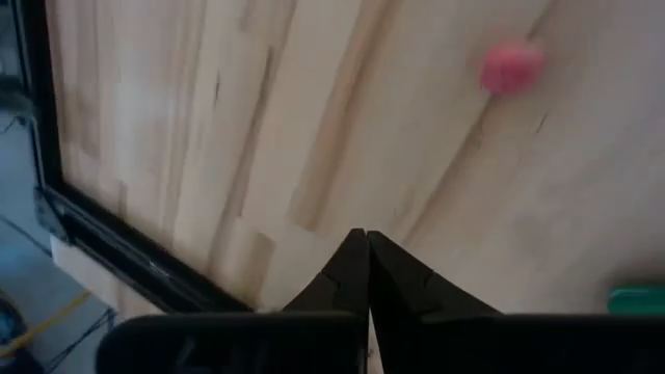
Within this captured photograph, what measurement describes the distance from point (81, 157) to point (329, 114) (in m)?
0.319

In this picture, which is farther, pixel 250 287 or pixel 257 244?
pixel 250 287

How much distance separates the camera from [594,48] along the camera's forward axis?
0.166m

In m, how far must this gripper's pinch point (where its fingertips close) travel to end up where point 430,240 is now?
0.146

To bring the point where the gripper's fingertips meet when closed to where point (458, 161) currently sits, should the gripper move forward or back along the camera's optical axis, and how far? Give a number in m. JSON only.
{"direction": "forward", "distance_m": 0.104}

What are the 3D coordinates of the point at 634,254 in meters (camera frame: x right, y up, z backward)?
(0.174, -0.037, -0.193)

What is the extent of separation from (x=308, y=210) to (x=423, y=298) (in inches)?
8.54

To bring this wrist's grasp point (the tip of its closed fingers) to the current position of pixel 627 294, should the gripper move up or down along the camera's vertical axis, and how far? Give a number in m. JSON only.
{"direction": "down", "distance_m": 0.040}

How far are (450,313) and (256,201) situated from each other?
0.834 feet

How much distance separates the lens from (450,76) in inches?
7.74

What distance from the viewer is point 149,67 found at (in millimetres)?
287

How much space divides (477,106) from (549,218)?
0.270 ft

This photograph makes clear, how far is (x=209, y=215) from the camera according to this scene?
0.328m

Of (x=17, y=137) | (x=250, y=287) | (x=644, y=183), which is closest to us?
(x=644, y=183)

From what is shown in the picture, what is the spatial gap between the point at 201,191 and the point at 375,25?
0.217 meters

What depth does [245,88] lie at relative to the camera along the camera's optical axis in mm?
256

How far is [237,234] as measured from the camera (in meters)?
0.321

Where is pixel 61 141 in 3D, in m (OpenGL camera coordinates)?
(-0.314, 0.056, -0.383)

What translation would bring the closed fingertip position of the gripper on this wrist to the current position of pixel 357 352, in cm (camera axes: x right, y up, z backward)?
(-0.8, 0.1, 7.2)

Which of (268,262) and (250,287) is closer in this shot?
(268,262)

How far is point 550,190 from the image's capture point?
0.651ft

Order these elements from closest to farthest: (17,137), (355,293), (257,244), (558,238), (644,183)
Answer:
(355,293), (644,183), (558,238), (257,244), (17,137)

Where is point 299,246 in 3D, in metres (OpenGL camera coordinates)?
(-0.031, -0.050, -0.295)

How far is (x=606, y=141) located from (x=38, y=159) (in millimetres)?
529

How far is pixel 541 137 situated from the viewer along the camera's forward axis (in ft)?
0.623

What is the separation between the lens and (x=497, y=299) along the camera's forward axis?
0.783ft
